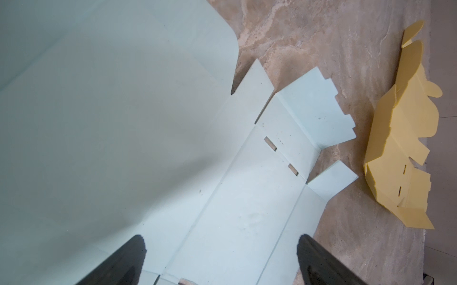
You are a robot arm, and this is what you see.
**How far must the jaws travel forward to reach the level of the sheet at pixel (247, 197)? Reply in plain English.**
Approx. 6.4 cm.

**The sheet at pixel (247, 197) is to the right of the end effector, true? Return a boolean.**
True

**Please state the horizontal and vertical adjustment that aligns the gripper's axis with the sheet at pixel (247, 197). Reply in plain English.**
Move the gripper 2.8 cm right and 2.4 cm down.

